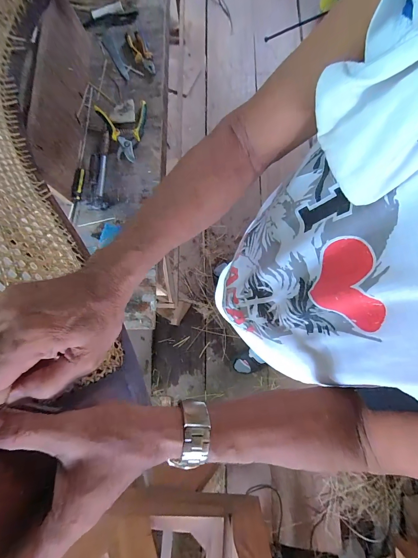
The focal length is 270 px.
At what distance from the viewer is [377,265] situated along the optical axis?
8.02 inches

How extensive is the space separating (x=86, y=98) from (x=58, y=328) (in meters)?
0.81

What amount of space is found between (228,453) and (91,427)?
4.74 inches

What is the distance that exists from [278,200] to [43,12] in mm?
797

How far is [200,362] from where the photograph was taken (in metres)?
1.30

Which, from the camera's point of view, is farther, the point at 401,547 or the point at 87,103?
the point at 401,547

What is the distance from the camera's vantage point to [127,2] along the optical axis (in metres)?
0.81

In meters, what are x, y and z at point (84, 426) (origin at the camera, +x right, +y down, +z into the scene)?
(-0.094, 0.111, 0.202)

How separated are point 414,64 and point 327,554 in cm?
174.3

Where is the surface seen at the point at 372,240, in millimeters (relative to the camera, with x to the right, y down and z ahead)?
(125, -30, 205)

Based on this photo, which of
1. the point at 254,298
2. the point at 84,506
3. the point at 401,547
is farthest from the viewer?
the point at 401,547

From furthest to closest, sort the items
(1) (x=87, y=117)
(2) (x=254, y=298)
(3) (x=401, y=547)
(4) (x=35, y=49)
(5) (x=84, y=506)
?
(3) (x=401, y=547), (1) (x=87, y=117), (4) (x=35, y=49), (2) (x=254, y=298), (5) (x=84, y=506)

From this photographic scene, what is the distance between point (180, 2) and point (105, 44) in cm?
105.0

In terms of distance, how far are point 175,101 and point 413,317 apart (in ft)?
5.30

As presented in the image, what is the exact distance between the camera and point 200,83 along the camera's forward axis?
1.50 meters

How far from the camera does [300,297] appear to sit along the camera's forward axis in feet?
0.94

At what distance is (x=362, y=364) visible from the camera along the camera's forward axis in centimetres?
24.3

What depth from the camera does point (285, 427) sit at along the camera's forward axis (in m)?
0.26

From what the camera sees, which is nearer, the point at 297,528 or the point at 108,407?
the point at 108,407

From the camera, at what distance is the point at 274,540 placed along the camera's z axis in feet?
3.73

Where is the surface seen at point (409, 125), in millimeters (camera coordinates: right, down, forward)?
(108, -82, 144)

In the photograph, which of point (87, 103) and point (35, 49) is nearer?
point (35, 49)

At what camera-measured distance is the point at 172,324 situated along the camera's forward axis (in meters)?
1.27
